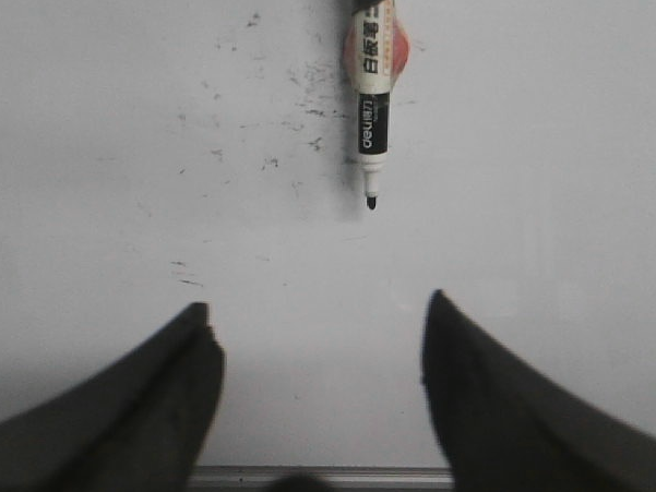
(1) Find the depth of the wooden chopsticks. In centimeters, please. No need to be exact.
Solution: No wooden chopsticks in view, so I can't say.
(2) Locate a white marker pen with one point.
Solution: (373, 92)
(3) Any board in view?
Solution: yes
